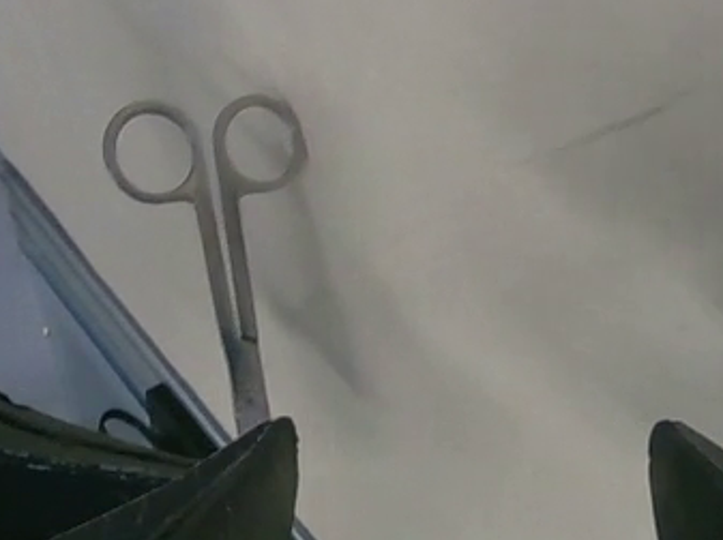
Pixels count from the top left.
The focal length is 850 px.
> Checking: how far is pixel <569, 279> from my camera right now? Roughly is fine.
Approximately 185 mm.
> I want to know how far pixel <475, 243> is from the camera. Roughly is fine.
The depth is 209 mm.
> Please tell me whether pixel <530, 50> or pixel <146, 241> is farther from the camera.
Pixel <146, 241> is the more distant one.
> Out of pixel <374, 84> and pixel <271, 95>, which one is the farther away?
Pixel <271, 95> sits farther back.
> Distance of pixel <26, 487> from the lens? Roughly is fine.
The depth is 222 mm.
> Please estimate how far pixel <569, 279> lies from pixel <530, 50>. Roughly is fine.
Close to 50 mm.
